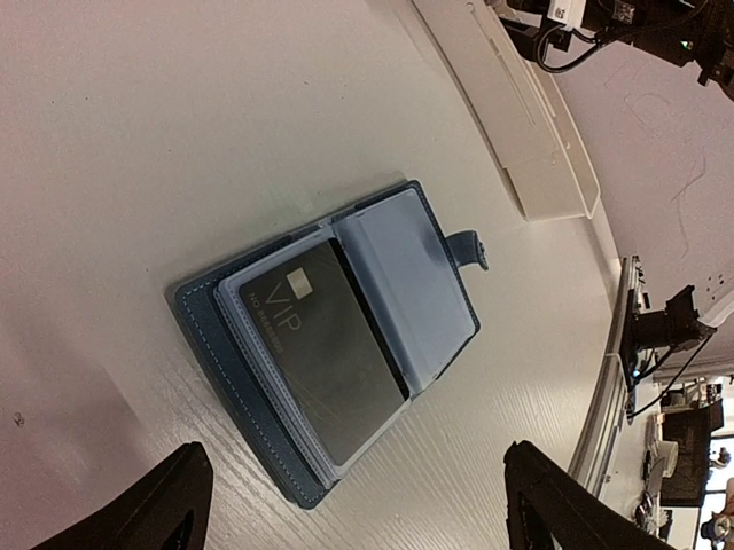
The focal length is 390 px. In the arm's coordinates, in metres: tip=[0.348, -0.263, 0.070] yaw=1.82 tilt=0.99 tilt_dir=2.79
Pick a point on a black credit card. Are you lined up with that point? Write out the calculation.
Black credit card: pixel (306, 306)
Where the gripper would land if it went straight down: (254, 443)
Error right in the picture ≈ 0.015 m
Error up in the picture ≈ 0.055 m
Picture right, in the arm's axes = (cos(yaw), sin(yaw)) = (cos(1.82), sin(1.82)) = (-0.247, 0.969)
Picture up, in the arm's axes = (-sin(yaw), cos(yaw)) = (-0.969, -0.247)
Move = error right · picture right + error up · picture up = 0.015 · (-0.247, 0.969) + 0.055 · (-0.969, -0.247) = (-0.057, 0.001) m
New position = tip + move = (0.348, -0.263) + (-0.057, 0.001) = (0.291, -0.262) m
Distance to move = √((-0.057)² + 0.001²) = 0.057 m
Lined up (within 0.02 m)? 0.057 ≥ 0.02, so no
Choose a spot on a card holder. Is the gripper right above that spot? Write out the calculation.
Card holder: pixel (391, 251)
Where the gripper would land if it went straight down: (254, 443)
Error right in the picture ≈ 0.065 m
Error up in the picture ≈ 0.091 m
Picture right, in the arm's axes = (cos(yaw), sin(yaw)) = (cos(1.82), sin(1.82)) = (-0.247, 0.969)
Picture up, in the arm's axes = (-sin(yaw), cos(yaw)) = (-0.969, -0.247)
Move = error right · picture right + error up · picture up = 0.065 · (-0.247, 0.969) + 0.091 · (-0.969, -0.247) = (-0.104, 0.041) m
New position = tip + move = (0.348, -0.263) + (-0.104, 0.041) = (0.244, -0.222) m
Distance to move = √((-0.104)² + 0.041²) = 0.112 m
Lined up (within 0.02 m)? 0.112 ≥ 0.02, so no
